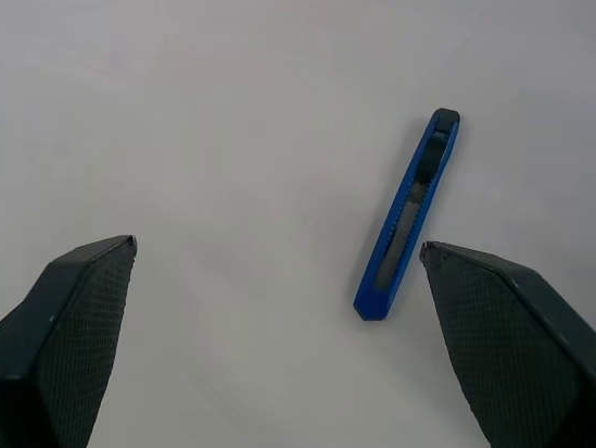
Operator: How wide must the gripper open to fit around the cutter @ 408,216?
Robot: Roughly 0.016 metres.
